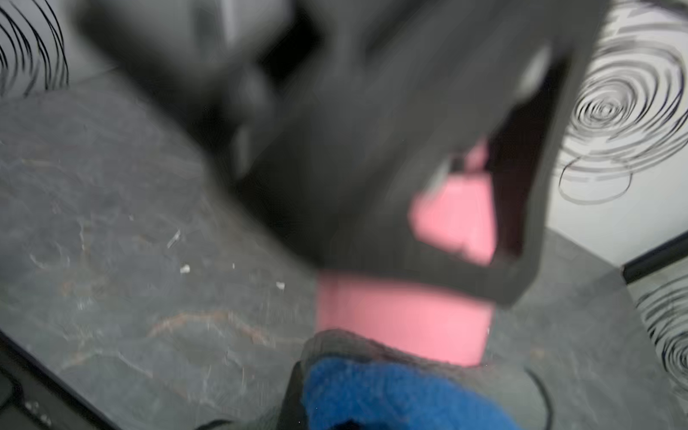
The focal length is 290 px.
Determine whether the spot at pixel [580, 143] is located at a distance greater than 1400 millimetres from the camera. Reply YES or NO.
Answer:
NO
Q: distance between the spot at pixel [632, 125] and the spot at pixel [107, 87]? A rough figure will do.
Answer:
999 millimetres
Distance to the spot at pixel [632, 125] exceeds distance to the spot at pixel [107, 87] by how much? A rough figure will do.
Answer:
163 millimetres
Which is farther away in this picture, the spot at pixel [593, 140] or the spot at pixel [604, 242]?
Answer:
the spot at pixel [604, 242]
The spot at pixel [624, 67]: more than 260 millimetres from the lens or not? Reply YES or NO.
Answer:
YES
please estimate depth for the spot at pixel [202, 277]
A rough figure will do.
Answer:
335 millimetres
